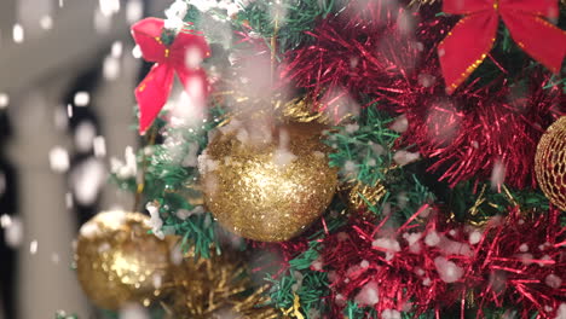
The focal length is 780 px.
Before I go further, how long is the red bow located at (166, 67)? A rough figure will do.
57 mm
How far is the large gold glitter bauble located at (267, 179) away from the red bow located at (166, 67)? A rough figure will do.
96 mm
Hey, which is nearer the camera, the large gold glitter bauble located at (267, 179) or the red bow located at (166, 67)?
the large gold glitter bauble
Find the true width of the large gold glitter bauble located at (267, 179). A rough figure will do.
58 mm
